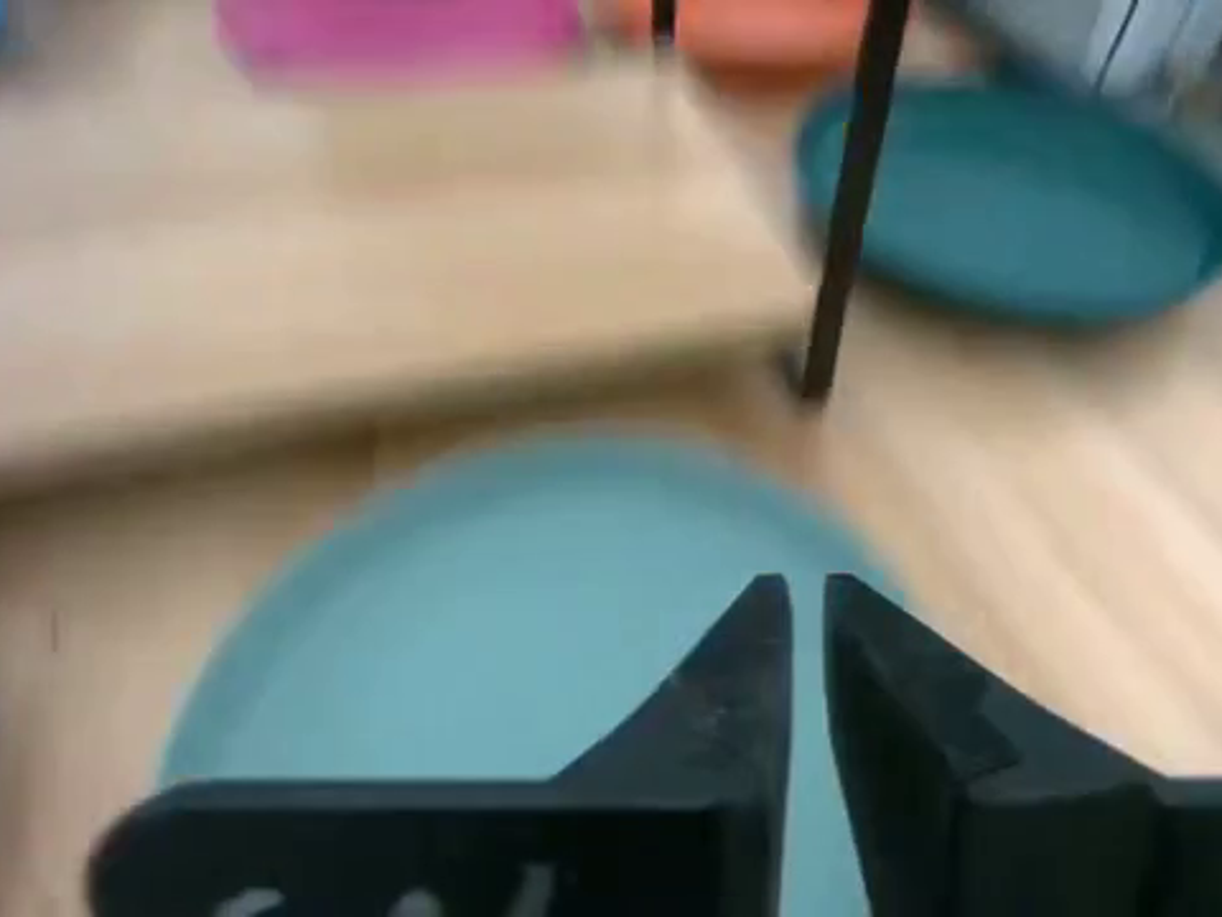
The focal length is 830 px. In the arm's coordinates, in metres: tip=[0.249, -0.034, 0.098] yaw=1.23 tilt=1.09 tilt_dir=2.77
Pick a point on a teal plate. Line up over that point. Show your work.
Teal plate: pixel (449, 648)
Where the gripper would land: (751, 859)
Error right in the image ≈ -0.081 m
Error up in the image ≈ 0.051 m
Image right, in the arm's axes = (cos(yaw), sin(yaw)) = (cos(1.23), sin(1.23)) = (0.334, 0.942)
Image up, in the arm's axes = (-sin(yaw), cos(yaw)) = (-0.942, 0.334)
Move = error right · image right + error up · image up = -0.081 · (0.334, 0.942) + 0.051 · (-0.942, 0.334) = (-0.075, -0.059) m
Goal = tip + move = (0.249, -0.034) + (-0.075, -0.059) = (0.174, -0.093) m
Distance to move = √((-0.075)² + (-0.059)²) = 0.095 m
Lined up to begin with (within 0.02 m)? 0.095 ≥ 0.02, so no
